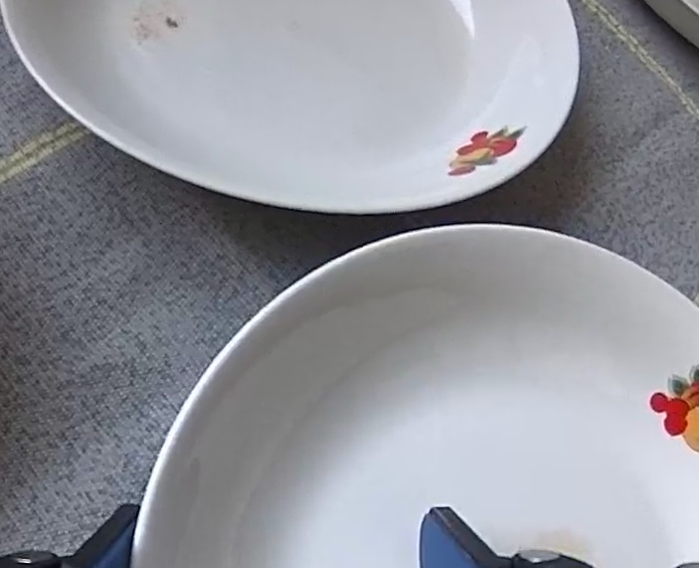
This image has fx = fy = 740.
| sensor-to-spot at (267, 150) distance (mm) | 208 |
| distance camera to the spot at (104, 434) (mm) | 167 |
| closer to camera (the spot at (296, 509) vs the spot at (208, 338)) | spot at (296, 509) |
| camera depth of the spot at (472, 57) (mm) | 240 |
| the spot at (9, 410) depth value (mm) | 163 |
